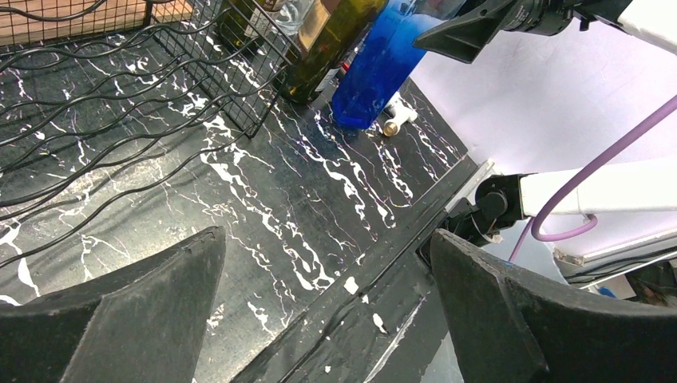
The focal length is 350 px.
Q: Moving the wooden board at (20, 33) which way, right or left, would make it less off-centre in the picture?
Options: right | left
A: right
Q: To reach the wooden board at (20, 33) from the image centre, should the gripper move away from or towards the image's right edge?
Options: away from | towards
A: away from
